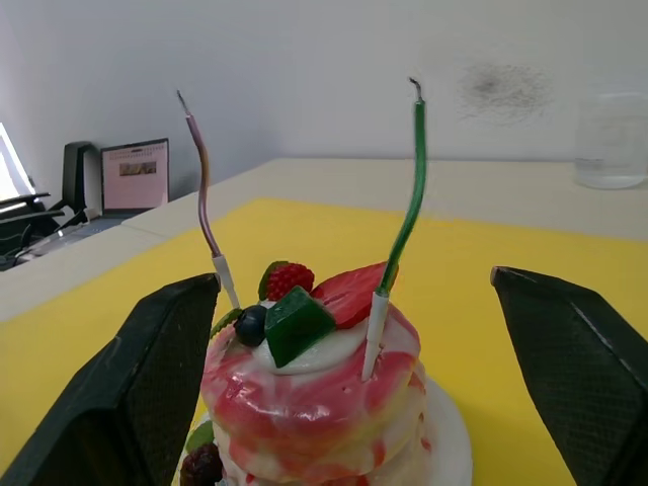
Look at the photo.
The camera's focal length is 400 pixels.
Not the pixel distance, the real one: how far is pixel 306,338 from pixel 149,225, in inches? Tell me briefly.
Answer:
The distance from pixel 306,338 to pixel 149,225 is 21.7 inches.
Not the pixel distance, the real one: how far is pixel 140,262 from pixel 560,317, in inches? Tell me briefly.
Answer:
The distance from pixel 140,262 to pixel 560,317 is 17.3 inches.
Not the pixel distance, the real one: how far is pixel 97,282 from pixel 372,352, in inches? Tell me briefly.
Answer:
The distance from pixel 97,282 to pixel 372,352 is 14.9 inches.
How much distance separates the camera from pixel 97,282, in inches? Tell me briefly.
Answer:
The distance between the lens and pixel 97,282 is 16.2 inches.
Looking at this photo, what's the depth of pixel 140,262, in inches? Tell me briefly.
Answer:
From the viewpoint of this photo, pixel 140,262 is 17.2 inches away.
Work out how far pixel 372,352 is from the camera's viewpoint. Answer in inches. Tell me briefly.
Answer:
The distance from the camera to pixel 372,352 is 5.0 inches.
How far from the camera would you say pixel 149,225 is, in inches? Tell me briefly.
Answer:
From the viewpoint of this photo, pixel 149,225 is 24.0 inches away.
